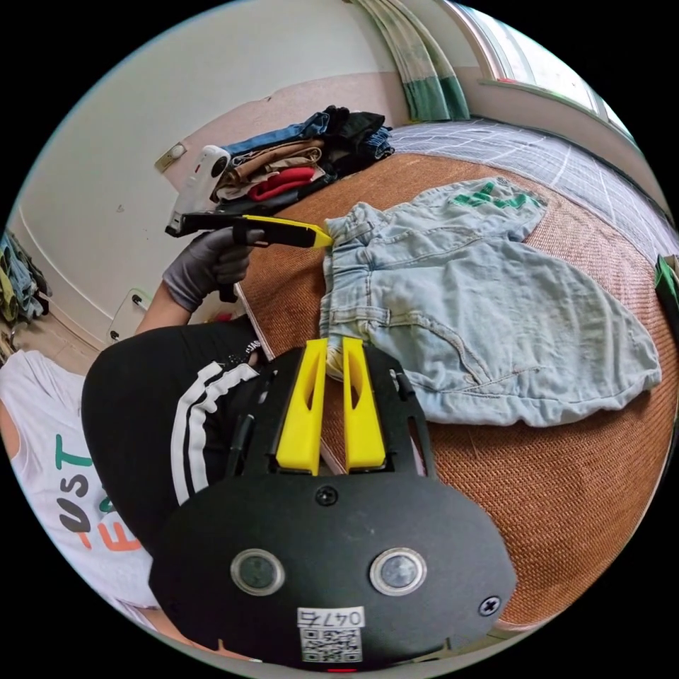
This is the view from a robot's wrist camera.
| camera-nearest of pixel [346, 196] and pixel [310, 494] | Pixel [310, 494] |
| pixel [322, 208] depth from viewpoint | 51.2 cm |
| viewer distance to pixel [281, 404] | 7.8 cm |
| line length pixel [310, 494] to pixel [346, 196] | 66.9 cm |
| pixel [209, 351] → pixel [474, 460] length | 37.5 cm |
